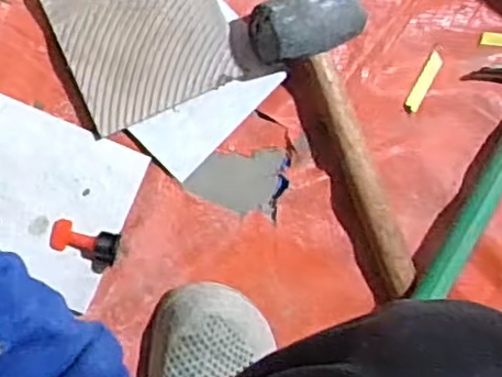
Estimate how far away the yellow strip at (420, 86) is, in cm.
66.6
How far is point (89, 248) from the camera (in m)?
0.597
